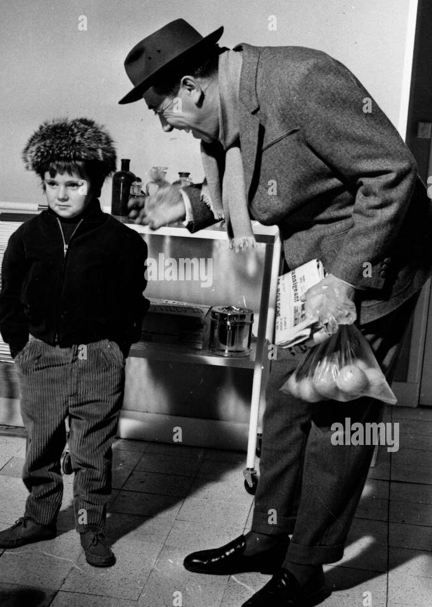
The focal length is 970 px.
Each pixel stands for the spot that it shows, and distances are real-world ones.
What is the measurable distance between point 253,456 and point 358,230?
130 centimetres

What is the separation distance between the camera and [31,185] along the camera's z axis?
341cm

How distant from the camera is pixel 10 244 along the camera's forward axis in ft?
8.55

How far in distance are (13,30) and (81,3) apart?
0.26 metres

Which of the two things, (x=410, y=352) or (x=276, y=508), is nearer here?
(x=276, y=508)

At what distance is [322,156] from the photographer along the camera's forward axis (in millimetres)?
2089

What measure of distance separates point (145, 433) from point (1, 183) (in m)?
1.03

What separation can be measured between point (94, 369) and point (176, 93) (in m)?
0.80

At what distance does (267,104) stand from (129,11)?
1.33 meters

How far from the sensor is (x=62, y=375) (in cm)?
257

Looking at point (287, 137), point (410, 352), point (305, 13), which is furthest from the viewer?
point (410, 352)

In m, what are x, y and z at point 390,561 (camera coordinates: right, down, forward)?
(0.48, 0.71, 2.71)

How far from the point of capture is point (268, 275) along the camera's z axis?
3200 mm

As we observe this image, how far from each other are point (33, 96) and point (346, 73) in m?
1.58

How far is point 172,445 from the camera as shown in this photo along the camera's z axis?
350 cm

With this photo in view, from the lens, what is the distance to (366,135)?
6.68 feet

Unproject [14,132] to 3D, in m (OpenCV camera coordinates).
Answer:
(-0.71, -0.60, 3.39)

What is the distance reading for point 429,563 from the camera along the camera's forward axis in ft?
8.89

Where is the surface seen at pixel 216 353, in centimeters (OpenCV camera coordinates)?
(0, 16, 319)

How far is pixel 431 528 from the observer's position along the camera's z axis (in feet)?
9.59

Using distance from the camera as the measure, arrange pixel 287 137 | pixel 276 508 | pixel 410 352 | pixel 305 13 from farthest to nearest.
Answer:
pixel 410 352 > pixel 305 13 > pixel 276 508 > pixel 287 137

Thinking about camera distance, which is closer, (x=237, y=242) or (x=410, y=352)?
(x=237, y=242)

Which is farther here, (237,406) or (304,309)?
(237,406)
